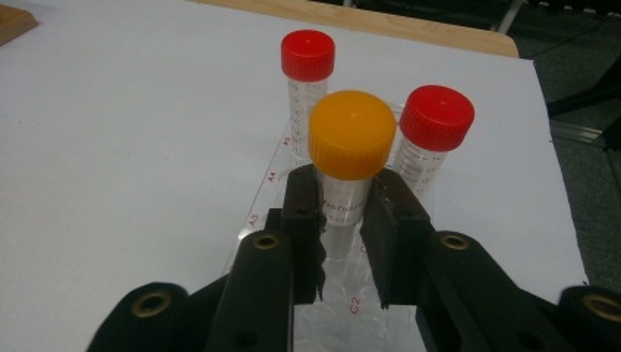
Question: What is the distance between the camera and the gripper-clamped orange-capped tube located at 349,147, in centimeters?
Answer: 5.8 cm.

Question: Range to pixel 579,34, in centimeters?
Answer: 160.6 cm.

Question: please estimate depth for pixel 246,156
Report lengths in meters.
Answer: 0.250 m.

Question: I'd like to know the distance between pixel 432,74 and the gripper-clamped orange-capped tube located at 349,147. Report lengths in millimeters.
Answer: 306 mm.

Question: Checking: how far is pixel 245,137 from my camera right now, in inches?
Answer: 10.4 in.

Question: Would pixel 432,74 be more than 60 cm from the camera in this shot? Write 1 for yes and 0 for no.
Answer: 0

